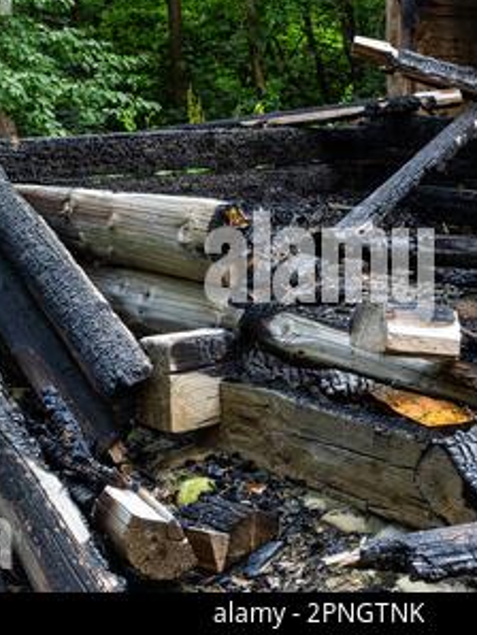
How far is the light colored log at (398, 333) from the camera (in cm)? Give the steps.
Edges: (349, 326), (461, 332)
Real span ≈ 30.5 cm
Apparent span = √((461 - 349)² + (332 - 326)²) = 112 px
Focal length ≈ 1030 px
Depth = focal length · real span / apparent span = 1030 · 30.5 / 112 = 280.5 cm
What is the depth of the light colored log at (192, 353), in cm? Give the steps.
Edges: (142, 348), (233, 336)
Real span ≈ 29.6 cm
Apparent span = √((233 - 142)² + (348 - 336)²) = 92 px
Depth = focal length · real span / apparent span = 1030 · 29.6 / 92 = 331.4 cm
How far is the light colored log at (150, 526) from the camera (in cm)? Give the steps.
Edges: (105, 486), (181, 577)
Real span ≈ 29.1 cm
Apparent span = √((181 - 105)² + (577 - 486)²) = 119 px
Depth = focal length · real span / apparent span = 1030 · 29.1 / 119 = 251.9 cm
